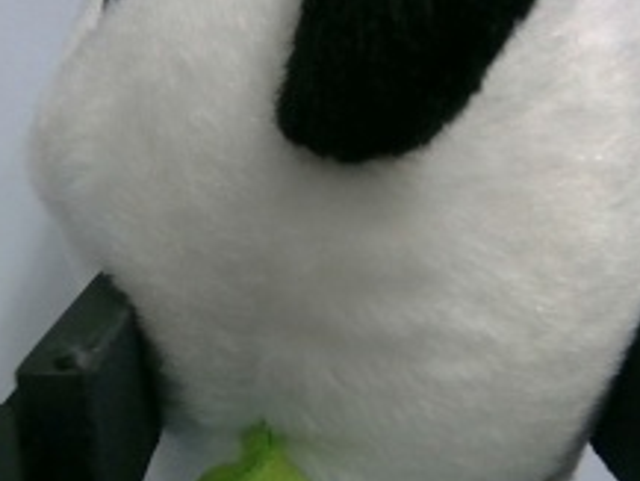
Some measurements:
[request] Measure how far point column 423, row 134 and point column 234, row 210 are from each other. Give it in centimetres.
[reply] 2.3
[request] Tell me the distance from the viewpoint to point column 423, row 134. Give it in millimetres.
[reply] 65
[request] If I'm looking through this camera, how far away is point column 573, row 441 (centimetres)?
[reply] 8.2
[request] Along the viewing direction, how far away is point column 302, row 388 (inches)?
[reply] 3.1
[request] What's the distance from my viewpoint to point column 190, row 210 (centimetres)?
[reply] 7.6
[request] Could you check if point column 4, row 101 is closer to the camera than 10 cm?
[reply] no
